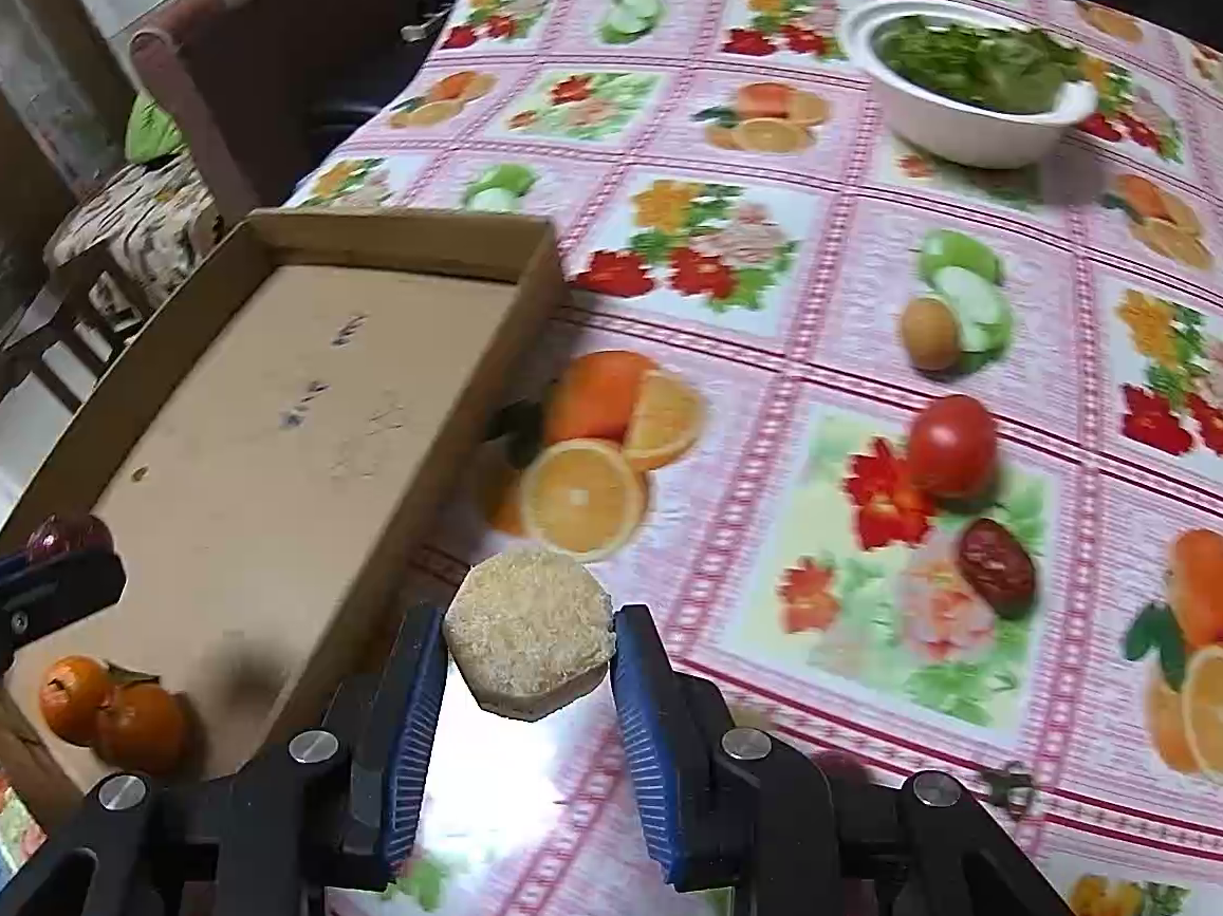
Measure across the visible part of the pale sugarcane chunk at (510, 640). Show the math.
Real size ~ 3.0 cm
Edge pixels: (459, 668), (603, 591)
Size in the image = sqrt((603 - 459)**2 + (668 - 591)**2) = 163 px
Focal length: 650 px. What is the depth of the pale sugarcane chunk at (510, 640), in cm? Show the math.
Distance from the camera = focal length * real size / size in the image = 650 * 3.0 / 163 = 12.0 cm
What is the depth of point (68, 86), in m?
2.143
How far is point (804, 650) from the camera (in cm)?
17.0
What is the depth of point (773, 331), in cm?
24.0
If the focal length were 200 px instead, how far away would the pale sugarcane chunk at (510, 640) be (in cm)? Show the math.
Distance from the camera = focal length * real size / size in the image = 200 * 3.0 / 163 = 3.7 cm
